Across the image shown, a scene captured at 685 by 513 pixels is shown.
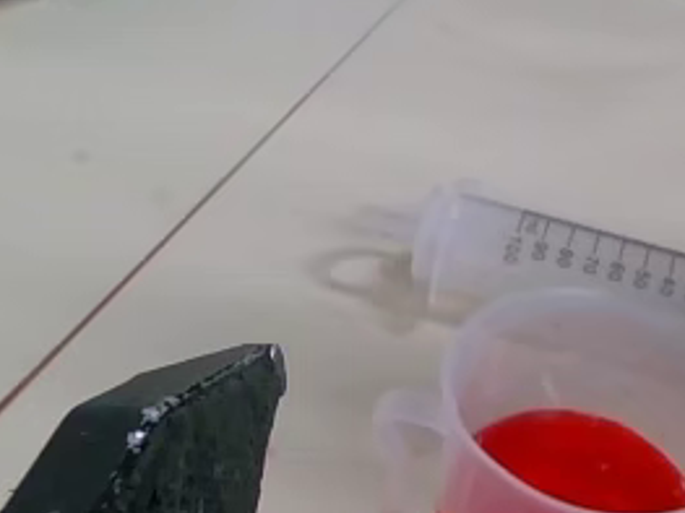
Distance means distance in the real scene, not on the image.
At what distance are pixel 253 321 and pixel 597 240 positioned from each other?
126mm

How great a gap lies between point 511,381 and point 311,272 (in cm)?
13.2

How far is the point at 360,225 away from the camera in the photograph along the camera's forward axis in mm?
422

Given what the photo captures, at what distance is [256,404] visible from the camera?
3.86 inches

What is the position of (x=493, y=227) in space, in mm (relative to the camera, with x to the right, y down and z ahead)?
(55, -10, 374)

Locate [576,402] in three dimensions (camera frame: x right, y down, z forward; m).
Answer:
(0.065, 0.041, 0.282)

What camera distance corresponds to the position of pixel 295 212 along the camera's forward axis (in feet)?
1.40

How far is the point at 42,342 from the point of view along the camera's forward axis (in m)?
0.36

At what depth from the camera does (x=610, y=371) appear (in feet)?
0.91

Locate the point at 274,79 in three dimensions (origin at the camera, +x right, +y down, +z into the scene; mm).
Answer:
(-31, -85, 513)

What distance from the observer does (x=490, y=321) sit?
0.905 ft

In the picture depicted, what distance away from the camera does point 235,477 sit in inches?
3.59

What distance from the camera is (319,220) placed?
1.391 ft

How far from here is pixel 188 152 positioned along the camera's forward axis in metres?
0.46
